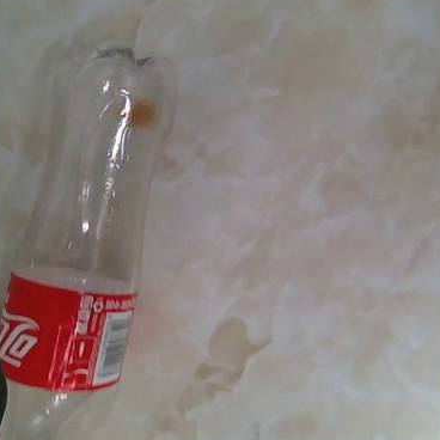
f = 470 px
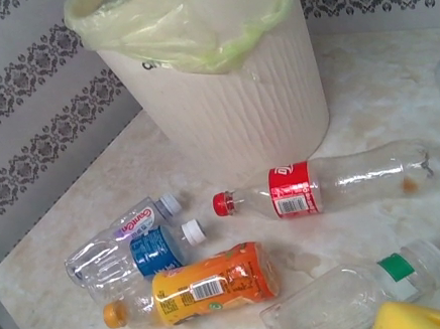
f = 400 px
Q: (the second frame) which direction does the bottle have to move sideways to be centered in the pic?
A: left
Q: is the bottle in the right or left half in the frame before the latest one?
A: left
